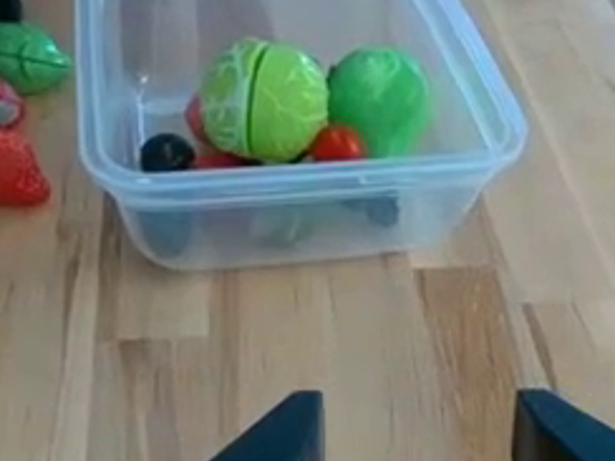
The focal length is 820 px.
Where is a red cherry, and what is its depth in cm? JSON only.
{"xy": [333, 144], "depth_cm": 35.4}
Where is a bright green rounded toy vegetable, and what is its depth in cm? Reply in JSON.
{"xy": [379, 81], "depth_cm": 35.9}
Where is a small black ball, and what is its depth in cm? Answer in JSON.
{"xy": [167, 152], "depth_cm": 35.1}
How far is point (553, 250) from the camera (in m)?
0.370
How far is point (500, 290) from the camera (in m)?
0.350
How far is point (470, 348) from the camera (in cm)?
32.9
